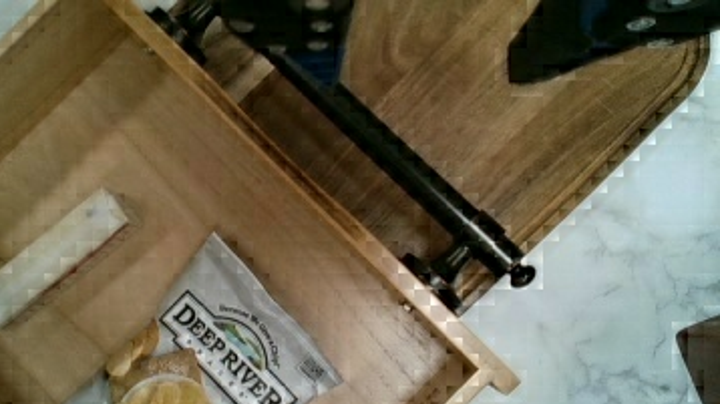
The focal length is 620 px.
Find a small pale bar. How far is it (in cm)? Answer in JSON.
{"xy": [49, 260], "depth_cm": 41.9}
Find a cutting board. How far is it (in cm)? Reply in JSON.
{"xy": [509, 151], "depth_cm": 44.4}
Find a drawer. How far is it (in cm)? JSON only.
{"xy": [67, 151], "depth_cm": 46.6}
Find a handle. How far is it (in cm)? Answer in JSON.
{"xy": [401, 175], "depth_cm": 38.0}
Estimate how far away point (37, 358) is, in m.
0.450
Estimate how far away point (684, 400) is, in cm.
42.8
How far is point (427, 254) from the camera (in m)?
0.443
